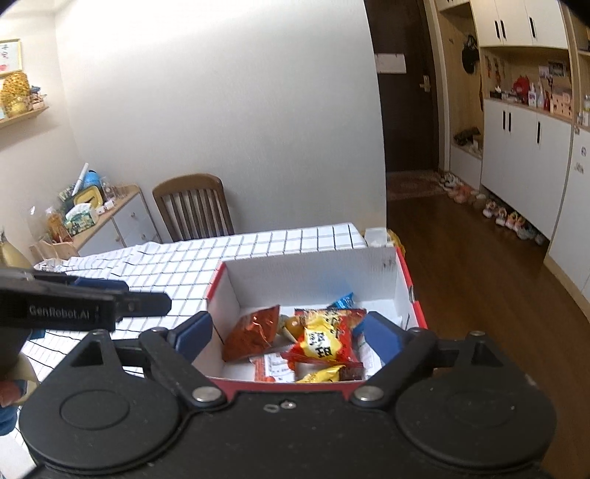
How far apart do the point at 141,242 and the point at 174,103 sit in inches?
27.55

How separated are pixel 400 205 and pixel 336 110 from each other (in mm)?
1360

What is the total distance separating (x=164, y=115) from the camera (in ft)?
3.541

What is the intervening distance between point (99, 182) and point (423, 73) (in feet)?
9.482

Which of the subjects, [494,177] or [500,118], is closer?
[500,118]

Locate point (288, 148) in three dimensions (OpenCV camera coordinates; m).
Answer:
(-0.004, -0.465, 1.181)

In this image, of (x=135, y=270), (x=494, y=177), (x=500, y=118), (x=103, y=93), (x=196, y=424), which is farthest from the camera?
(x=494, y=177)

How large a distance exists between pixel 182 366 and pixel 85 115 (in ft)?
5.330

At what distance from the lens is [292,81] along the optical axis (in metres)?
1.009

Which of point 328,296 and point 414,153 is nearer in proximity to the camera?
point 328,296

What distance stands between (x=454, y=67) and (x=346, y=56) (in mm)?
1919

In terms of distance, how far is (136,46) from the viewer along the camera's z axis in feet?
2.851

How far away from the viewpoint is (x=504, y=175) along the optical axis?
1563 mm

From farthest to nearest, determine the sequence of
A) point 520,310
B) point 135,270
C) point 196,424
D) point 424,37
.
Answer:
point 424,37 → point 520,310 → point 135,270 → point 196,424

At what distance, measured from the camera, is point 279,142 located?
1.166 metres

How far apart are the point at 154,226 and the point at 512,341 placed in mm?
1961

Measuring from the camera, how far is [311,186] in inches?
50.42

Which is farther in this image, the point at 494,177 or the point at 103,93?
the point at 494,177

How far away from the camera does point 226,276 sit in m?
0.420

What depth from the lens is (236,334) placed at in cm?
36.1

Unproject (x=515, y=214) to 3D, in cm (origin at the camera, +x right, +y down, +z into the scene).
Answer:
(171.8, -28.3, 155.6)

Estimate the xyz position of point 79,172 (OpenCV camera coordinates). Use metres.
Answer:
(-1.161, -0.436, 1.145)

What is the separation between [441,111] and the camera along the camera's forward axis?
7.303ft
